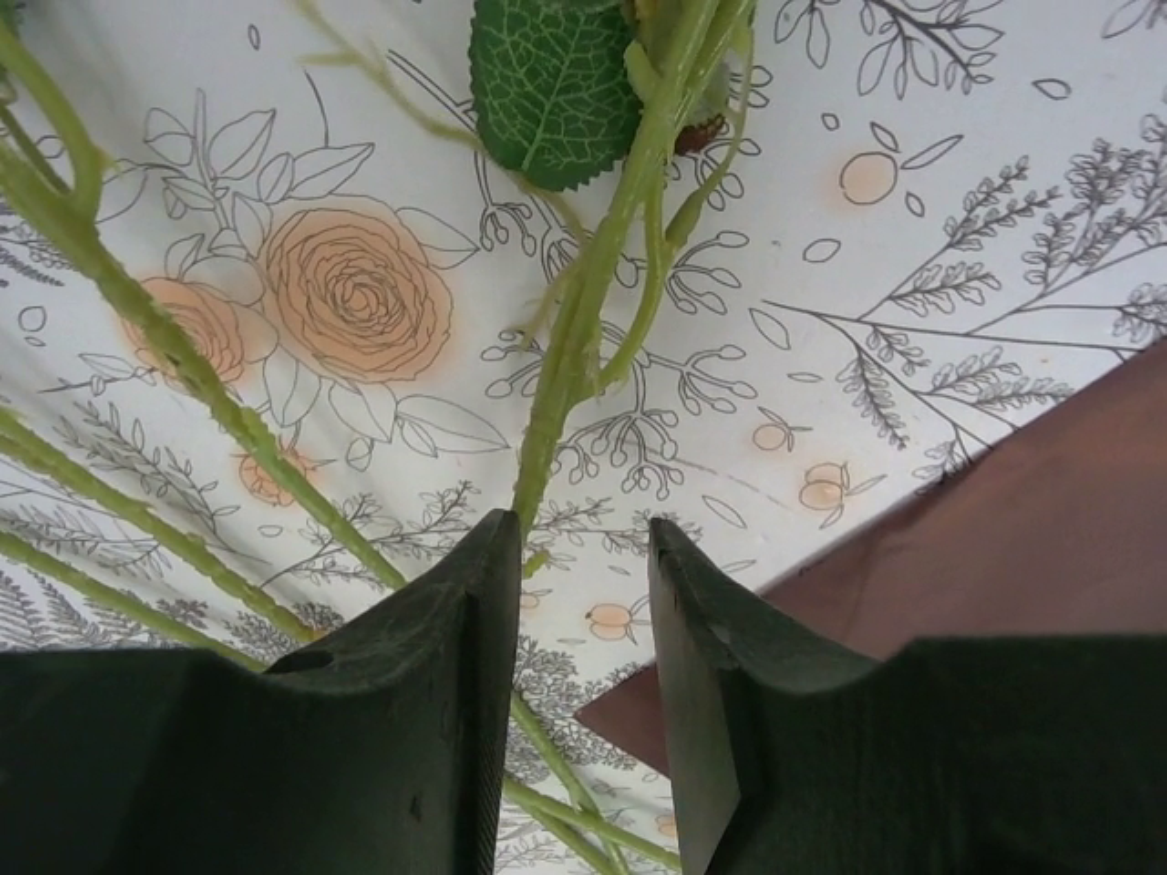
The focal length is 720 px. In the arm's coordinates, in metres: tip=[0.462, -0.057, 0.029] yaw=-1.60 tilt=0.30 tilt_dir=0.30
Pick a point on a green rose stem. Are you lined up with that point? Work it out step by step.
Green rose stem: pixel (196, 551)
Where the gripper would land: (590, 479)
Offset right in the picture ≈ -0.100 m
Offset up in the picture ≈ -0.026 m
Picture right, in the arm's axes = (cos(yaw), sin(yaw)) = (cos(-1.60), sin(-1.60)) = (-0.029, -1.000)
Picture up, in the arm's axes = (-sin(yaw), cos(yaw)) = (1.000, -0.029)
Move = offset right × picture right + offset up × picture up = -0.100 × (-0.029, -1.000) + (-0.026) × (1.000, -0.029) = (-0.023, 0.101) m
Target = tip + move = (0.462, -0.057) + (-0.023, 0.101) = (0.439, 0.044) m
Distance to move = √((-0.023)² + 0.101²) = 0.104 m
Lined up (within 0.02 m)? 0.104 ≥ 0.02, so no
